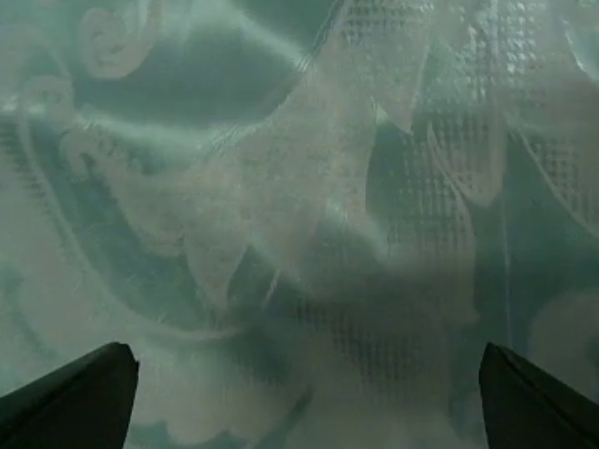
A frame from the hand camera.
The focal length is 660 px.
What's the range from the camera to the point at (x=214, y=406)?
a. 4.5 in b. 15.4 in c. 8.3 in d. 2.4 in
c
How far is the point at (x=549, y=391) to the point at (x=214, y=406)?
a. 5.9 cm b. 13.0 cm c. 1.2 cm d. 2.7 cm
b
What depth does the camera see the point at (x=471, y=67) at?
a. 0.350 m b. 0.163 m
b
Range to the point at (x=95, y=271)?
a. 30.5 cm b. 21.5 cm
b
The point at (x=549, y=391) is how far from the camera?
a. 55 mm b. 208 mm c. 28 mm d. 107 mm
d
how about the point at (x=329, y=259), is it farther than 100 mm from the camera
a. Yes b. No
a
